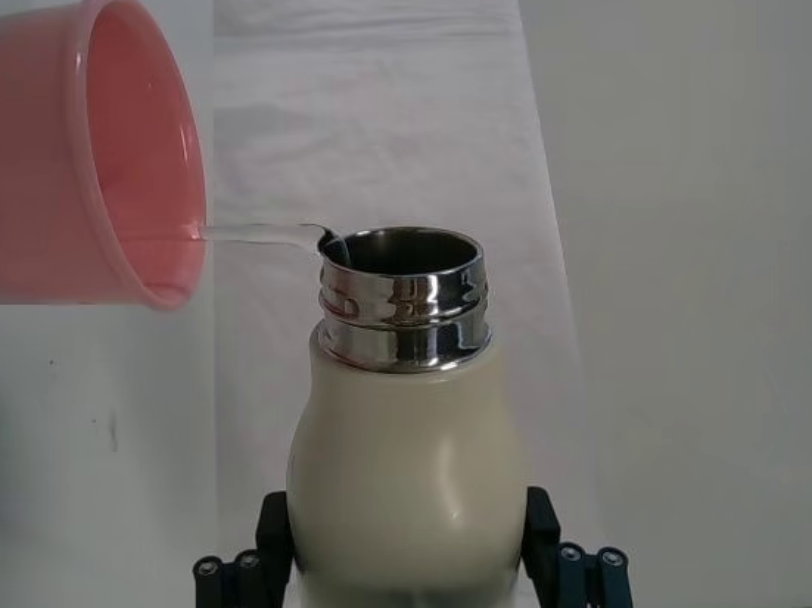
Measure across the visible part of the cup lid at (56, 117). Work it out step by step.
Physical span ~ 5.6 cm
Edges: (56, 8), (56, 302)
Span in pixels = 302 - 8 = 294 px
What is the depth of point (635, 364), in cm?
77.0
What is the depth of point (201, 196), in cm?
15.9
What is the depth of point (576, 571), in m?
0.147
